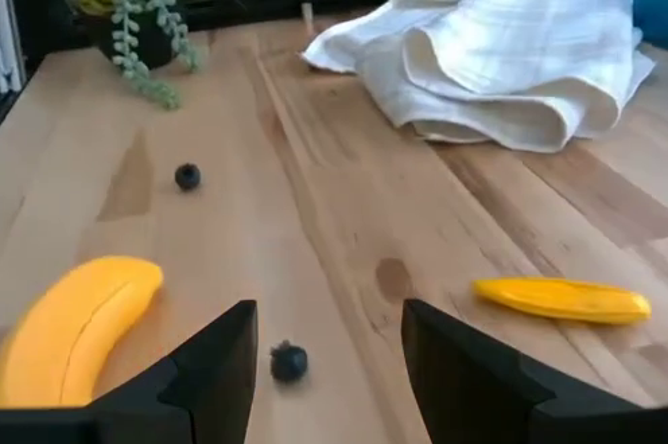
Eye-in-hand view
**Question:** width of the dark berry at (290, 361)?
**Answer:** Best guess: 1.4 cm.

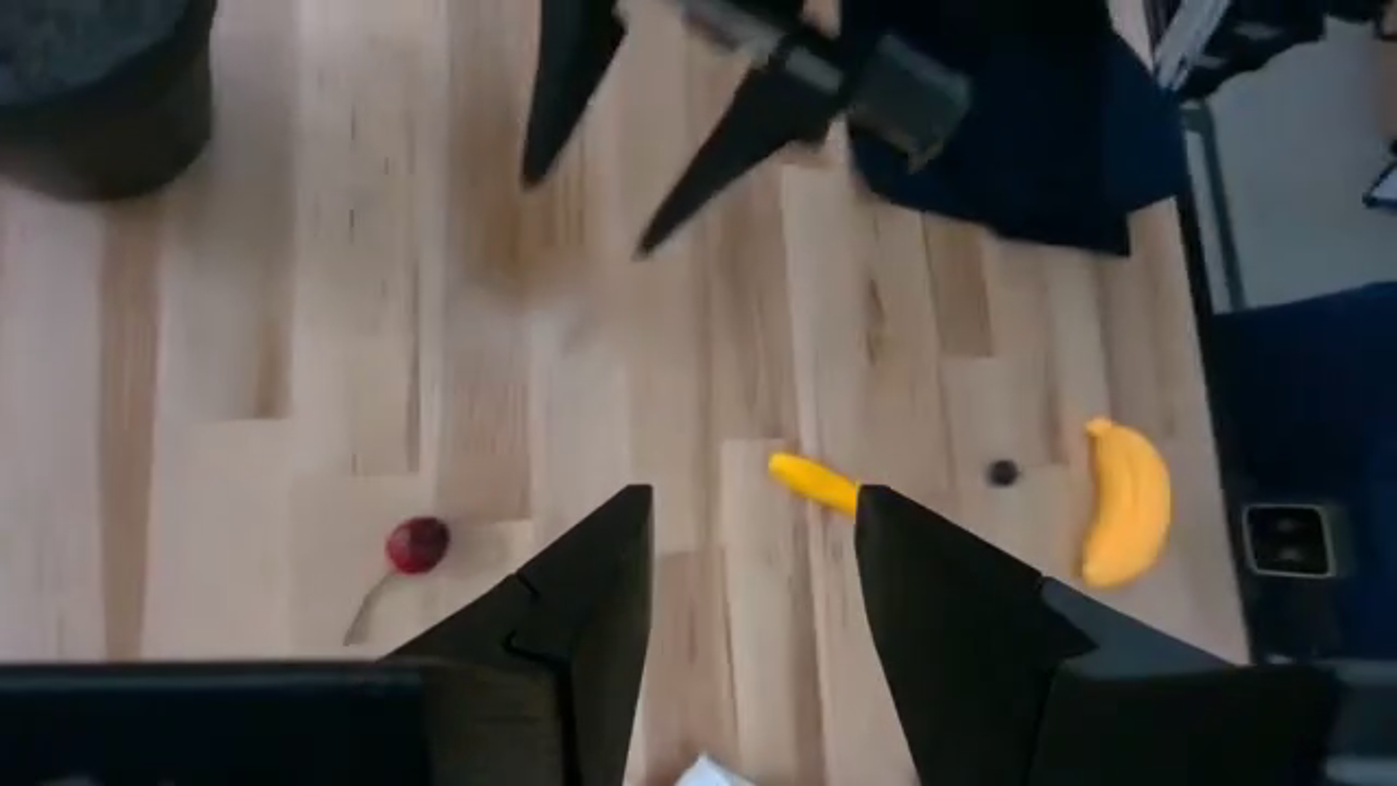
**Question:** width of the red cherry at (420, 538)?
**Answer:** Best guess: 2.2 cm.

